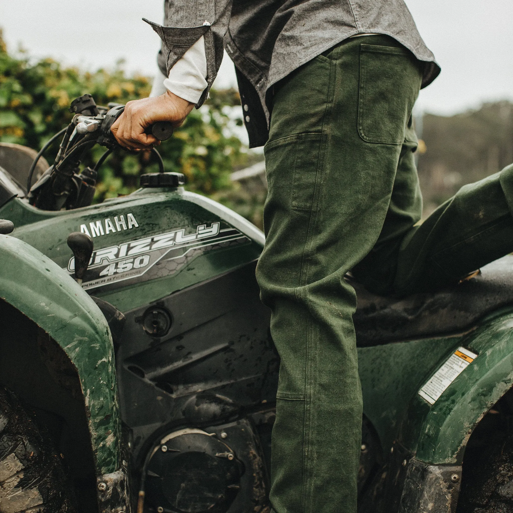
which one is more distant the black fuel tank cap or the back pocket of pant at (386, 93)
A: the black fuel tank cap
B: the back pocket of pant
A

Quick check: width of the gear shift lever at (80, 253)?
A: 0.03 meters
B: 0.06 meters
A

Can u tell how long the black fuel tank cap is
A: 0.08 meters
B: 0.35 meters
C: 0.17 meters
A

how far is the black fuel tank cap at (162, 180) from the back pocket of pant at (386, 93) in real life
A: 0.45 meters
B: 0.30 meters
A

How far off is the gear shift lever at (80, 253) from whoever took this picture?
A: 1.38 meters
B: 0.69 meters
A

